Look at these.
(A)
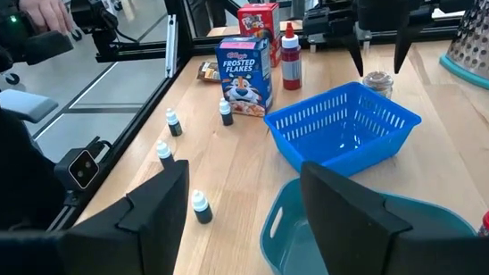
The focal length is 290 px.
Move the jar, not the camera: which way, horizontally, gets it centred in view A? left
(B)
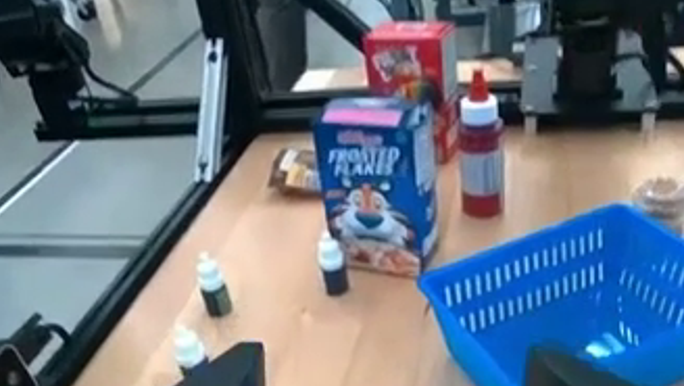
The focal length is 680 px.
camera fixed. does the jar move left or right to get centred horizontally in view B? left
